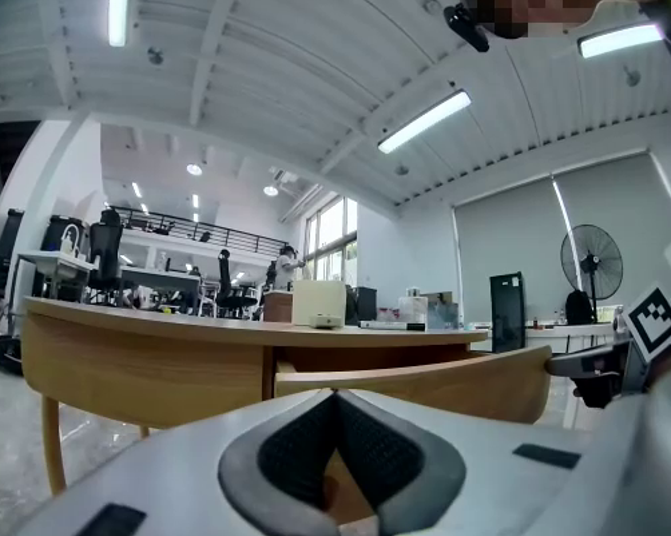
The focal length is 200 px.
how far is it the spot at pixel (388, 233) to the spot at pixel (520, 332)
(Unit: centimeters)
327.9 cm or so.
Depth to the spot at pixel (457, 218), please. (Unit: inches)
Roughly 133.2 in.
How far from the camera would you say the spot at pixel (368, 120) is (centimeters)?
229.4 cm, roughly.
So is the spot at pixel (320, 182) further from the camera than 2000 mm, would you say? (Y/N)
Y
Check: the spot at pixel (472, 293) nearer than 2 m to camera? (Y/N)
N
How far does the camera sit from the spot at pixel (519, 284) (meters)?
That's 1.862 m.
